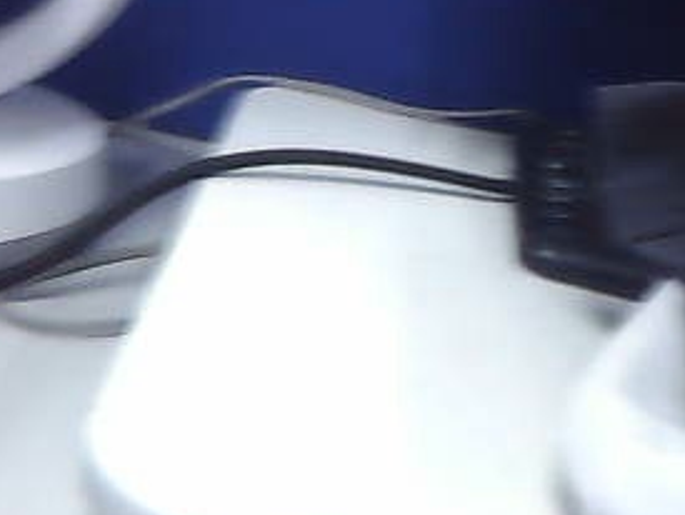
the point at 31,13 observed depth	21 in
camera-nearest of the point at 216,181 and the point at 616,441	the point at 616,441
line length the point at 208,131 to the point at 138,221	7 in
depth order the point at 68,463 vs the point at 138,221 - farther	the point at 138,221
